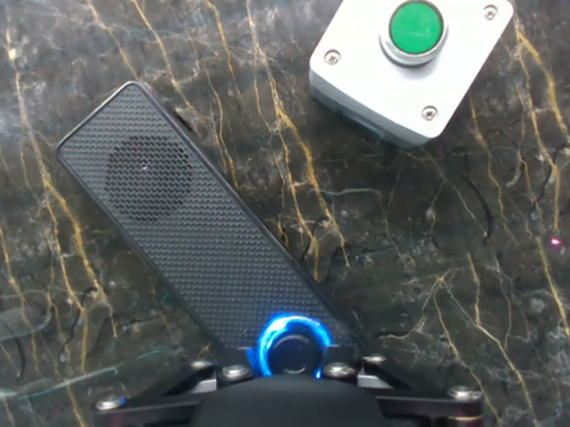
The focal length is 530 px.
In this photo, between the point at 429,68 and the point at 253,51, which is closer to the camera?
the point at 429,68

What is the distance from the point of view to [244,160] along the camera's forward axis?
1.055ft

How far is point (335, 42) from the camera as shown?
0.804 ft

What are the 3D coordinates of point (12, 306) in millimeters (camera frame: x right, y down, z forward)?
(-165, 57, 331)

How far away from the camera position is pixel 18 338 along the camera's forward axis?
0.332 meters

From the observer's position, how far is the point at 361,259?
1.051 feet

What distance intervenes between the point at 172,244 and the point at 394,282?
0.134 m

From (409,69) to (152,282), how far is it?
192mm

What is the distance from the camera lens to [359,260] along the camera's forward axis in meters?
0.320

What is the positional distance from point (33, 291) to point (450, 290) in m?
0.251

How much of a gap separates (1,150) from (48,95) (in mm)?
43

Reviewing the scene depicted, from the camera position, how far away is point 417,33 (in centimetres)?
23.0

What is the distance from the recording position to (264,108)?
32.0cm

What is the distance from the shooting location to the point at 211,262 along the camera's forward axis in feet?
0.882

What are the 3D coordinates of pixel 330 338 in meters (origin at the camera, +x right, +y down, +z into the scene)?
(0.023, 0.062, 0.265)

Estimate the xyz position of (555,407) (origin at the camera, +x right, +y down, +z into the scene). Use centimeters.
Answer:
(16.0, 11.5, 31.7)

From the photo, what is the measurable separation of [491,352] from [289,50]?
0.216 m

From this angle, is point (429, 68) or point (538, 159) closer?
point (429, 68)

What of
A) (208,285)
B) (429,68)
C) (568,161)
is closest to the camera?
(429,68)

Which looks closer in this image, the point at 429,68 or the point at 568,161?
the point at 429,68

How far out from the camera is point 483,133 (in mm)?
314

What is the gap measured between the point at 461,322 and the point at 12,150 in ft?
0.946

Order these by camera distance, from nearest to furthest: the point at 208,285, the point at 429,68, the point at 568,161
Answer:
the point at 429,68 < the point at 208,285 < the point at 568,161
